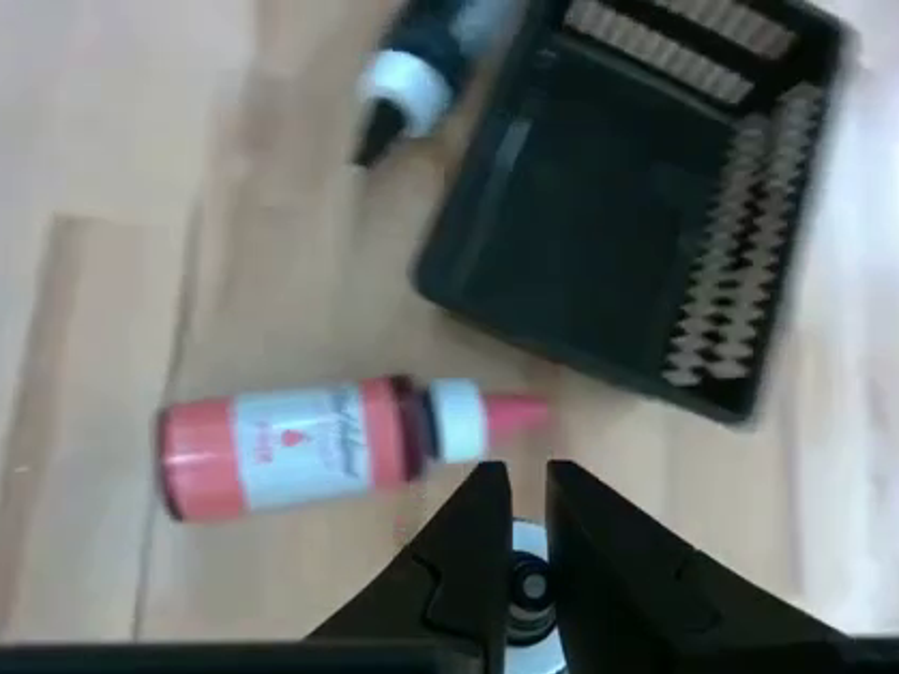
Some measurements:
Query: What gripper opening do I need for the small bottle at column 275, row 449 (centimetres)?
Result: 3.3 centimetres.
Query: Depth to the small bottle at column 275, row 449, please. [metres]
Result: 0.201 metres.
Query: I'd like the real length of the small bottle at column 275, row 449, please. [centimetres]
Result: 11.8 centimetres.
